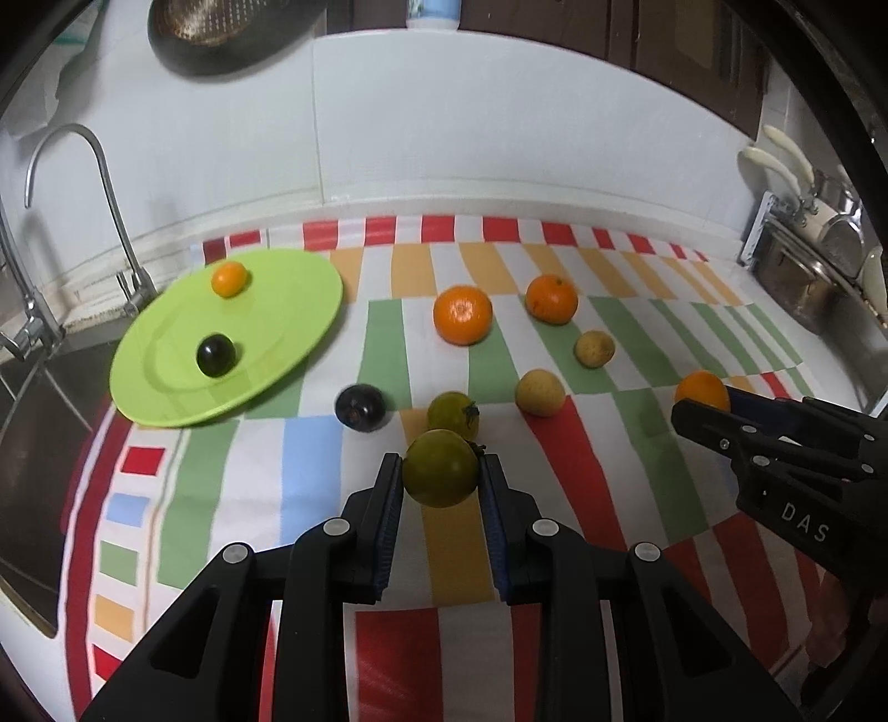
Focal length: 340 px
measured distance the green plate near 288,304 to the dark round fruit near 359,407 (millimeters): 141
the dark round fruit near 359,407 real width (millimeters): 27
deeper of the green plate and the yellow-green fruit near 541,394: green plate
